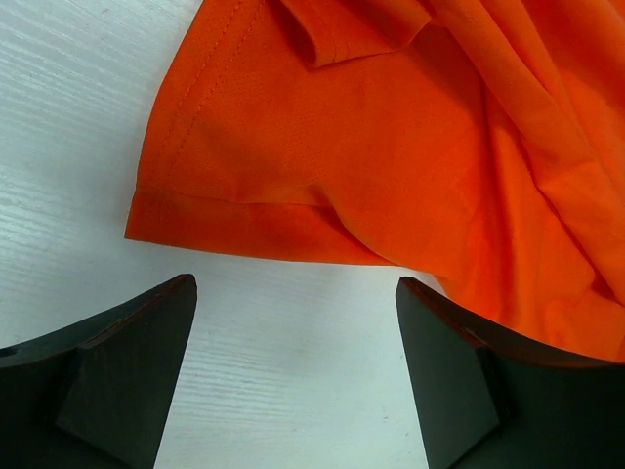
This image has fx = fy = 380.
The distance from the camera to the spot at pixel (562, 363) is 2.4 inches.
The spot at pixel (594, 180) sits 8.8 inches from the camera.
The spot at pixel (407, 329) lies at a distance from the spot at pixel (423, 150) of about 3.8 inches.
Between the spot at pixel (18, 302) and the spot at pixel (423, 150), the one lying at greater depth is the spot at pixel (423, 150).
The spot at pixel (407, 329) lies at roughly 5.2 inches from the camera.
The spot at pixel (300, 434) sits 9.4 inches from the camera.
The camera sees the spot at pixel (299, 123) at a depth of 6.1 inches.
